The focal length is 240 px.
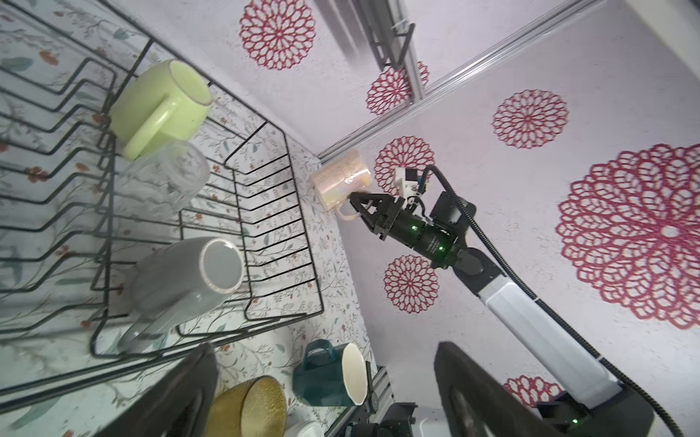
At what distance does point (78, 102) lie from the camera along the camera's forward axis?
289 millimetres

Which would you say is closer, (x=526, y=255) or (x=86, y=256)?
(x=86, y=256)

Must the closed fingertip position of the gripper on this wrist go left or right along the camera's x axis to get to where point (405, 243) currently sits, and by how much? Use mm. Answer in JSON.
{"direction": "right", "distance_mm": 137}

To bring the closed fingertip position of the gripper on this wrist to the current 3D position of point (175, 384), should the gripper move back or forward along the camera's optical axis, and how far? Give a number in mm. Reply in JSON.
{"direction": "back", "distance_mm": 24}

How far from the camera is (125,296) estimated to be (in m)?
0.263

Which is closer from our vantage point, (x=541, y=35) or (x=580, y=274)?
(x=580, y=274)

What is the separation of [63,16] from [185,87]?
211mm

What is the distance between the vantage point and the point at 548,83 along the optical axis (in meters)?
0.680

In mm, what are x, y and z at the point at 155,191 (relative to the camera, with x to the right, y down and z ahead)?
(-199, -26, 276)

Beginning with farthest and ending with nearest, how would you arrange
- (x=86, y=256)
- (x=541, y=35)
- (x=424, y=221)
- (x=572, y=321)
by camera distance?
(x=541, y=35)
(x=572, y=321)
(x=424, y=221)
(x=86, y=256)

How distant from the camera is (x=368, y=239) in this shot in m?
0.880

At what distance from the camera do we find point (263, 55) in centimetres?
57.3

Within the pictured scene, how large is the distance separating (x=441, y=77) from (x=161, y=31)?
756 mm

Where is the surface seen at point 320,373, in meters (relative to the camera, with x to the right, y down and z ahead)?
(-0.020, 0.237, 0.393)

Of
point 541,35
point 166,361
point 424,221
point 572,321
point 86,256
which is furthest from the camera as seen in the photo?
point 541,35

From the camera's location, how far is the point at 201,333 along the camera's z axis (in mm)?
316

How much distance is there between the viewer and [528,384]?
616mm

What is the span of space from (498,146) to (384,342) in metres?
0.669

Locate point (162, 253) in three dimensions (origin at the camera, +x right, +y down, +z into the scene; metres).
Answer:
(-0.178, 0.036, 0.255)

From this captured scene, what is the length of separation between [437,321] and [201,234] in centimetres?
69.2

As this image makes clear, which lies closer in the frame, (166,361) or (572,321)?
(166,361)

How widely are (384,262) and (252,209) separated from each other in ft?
1.693

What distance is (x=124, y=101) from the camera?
27.4 centimetres

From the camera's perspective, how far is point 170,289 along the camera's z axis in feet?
0.743

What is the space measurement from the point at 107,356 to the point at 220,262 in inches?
5.43

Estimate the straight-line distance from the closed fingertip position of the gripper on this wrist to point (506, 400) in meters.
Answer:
0.056

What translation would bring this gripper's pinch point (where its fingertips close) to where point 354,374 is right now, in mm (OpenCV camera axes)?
(37, 197, 313)
